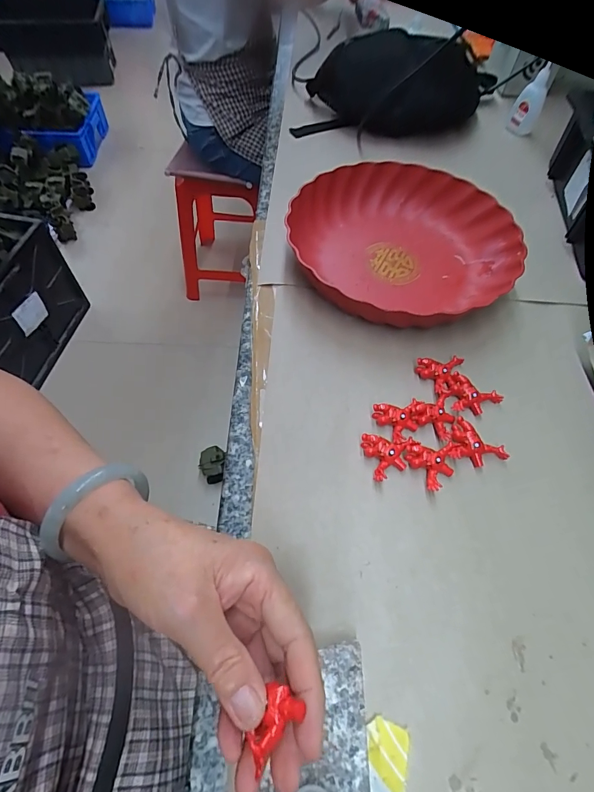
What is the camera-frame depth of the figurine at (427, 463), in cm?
31.2
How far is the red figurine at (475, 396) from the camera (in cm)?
34.5
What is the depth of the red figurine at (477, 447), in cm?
32.0
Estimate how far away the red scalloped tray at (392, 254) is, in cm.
42.2
